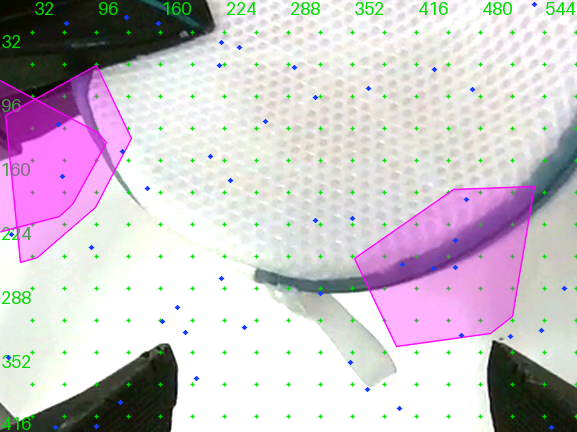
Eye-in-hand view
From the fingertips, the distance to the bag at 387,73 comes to 78 millimeters.
